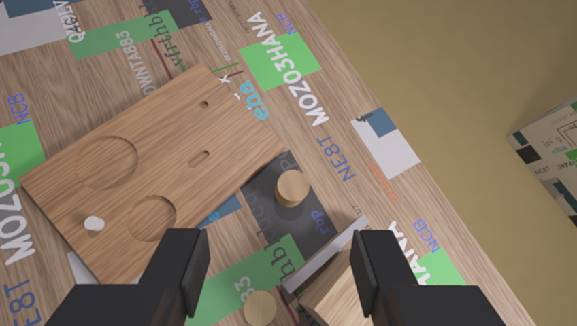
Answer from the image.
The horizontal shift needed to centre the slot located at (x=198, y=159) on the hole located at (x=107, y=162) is 7.2cm.
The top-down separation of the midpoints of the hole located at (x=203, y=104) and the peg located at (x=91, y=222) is 13.0cm.
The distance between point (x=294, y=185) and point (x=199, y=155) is 8.8cm.
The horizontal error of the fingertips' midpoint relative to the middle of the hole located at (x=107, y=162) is 14.6cm.
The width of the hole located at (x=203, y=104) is 0.9cm.
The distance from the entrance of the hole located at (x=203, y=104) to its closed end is 0.4cm.
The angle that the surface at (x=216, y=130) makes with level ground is 0 degrees.
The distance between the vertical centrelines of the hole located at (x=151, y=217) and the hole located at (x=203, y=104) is 10.9cm.
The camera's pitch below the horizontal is 68 degrees.
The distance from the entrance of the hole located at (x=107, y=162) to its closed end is 0.3cm.
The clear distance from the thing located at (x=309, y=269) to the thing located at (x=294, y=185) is 4.1cm.
